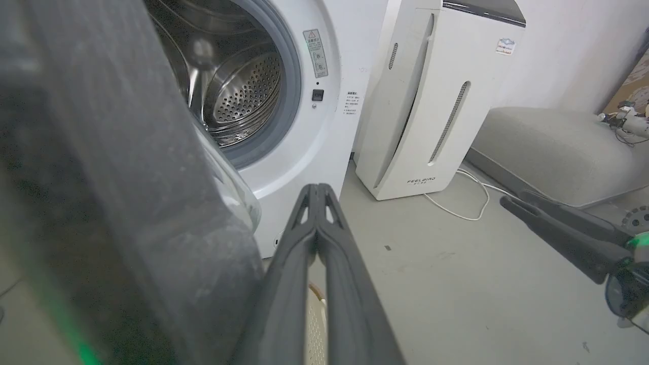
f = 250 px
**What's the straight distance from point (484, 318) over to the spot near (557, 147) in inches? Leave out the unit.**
32

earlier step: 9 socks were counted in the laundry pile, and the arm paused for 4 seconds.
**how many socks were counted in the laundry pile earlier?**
9 socks were counted in the pile.

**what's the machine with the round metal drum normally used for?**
it's normally used for washing clothes.

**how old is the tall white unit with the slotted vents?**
i can't tell its age from a photo.

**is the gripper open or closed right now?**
the gripper is closed, with its finger tips together.

